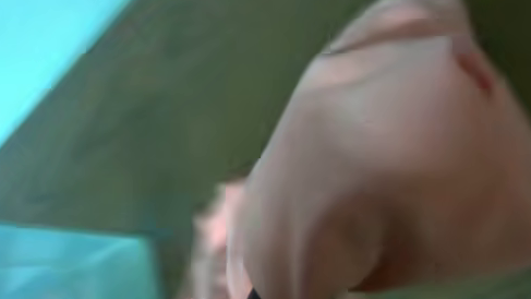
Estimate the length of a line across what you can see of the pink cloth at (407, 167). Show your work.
True size ≈ 19.0 cm
Endpoints: (228, 279), (517, 100)
Apparent size = √((517 - 228)² + (279 - 100)²) = 340 px
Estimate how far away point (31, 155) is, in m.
0.41
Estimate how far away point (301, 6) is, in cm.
23.3
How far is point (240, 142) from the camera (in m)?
0.24
